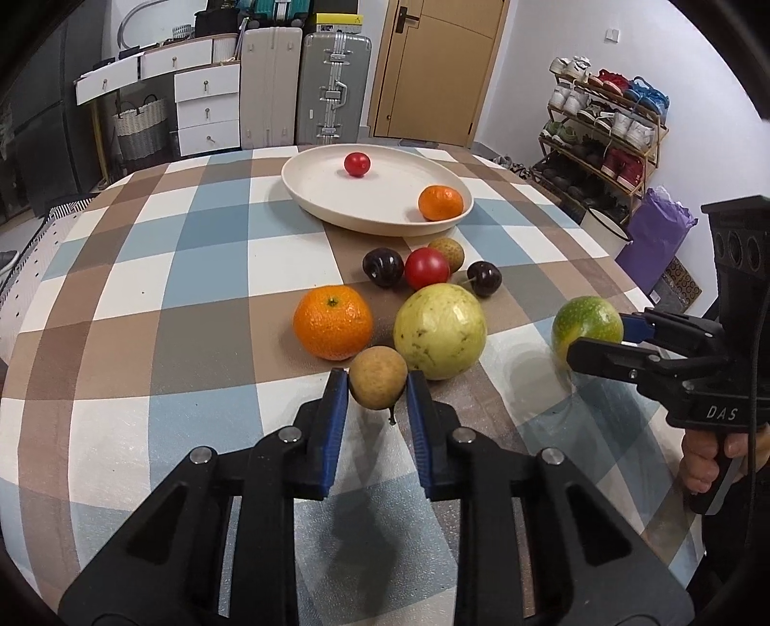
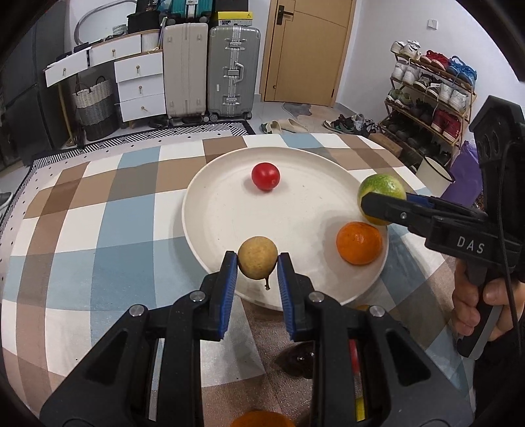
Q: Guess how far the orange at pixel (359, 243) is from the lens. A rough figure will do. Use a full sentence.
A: The distance from the camera to the orange at pixel (359, 243) is 171 mm.
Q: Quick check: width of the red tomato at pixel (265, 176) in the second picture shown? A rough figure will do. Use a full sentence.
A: The physical width of the red tomato at pixel (265, 176) in the second picture shown comes out to 33 mm.
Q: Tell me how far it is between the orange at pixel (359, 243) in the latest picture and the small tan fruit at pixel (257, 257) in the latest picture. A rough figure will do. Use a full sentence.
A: The Euclidean distance from the orange at pixel (359, 243) in the latest picture to the small tan fruit at pixel (257, 257) in the latest picture measures 109 mm.
